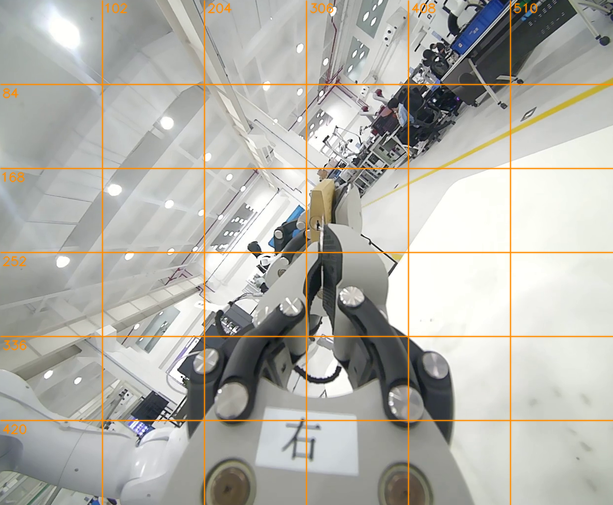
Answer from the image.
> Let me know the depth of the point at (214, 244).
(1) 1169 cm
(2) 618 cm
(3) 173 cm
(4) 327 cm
2
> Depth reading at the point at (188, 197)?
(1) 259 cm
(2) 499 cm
2
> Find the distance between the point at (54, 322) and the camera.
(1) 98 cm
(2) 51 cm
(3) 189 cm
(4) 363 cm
4
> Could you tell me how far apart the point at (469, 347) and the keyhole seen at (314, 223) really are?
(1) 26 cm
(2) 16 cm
1
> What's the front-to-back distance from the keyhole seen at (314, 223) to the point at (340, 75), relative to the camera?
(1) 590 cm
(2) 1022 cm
1
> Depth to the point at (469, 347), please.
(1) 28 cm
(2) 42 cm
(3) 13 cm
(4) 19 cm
1
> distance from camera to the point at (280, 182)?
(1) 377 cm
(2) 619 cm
2
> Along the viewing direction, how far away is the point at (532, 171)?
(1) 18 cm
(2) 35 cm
2
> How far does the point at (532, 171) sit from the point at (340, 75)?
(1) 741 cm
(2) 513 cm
1
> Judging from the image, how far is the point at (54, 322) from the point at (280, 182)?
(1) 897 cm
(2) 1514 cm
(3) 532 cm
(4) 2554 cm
3
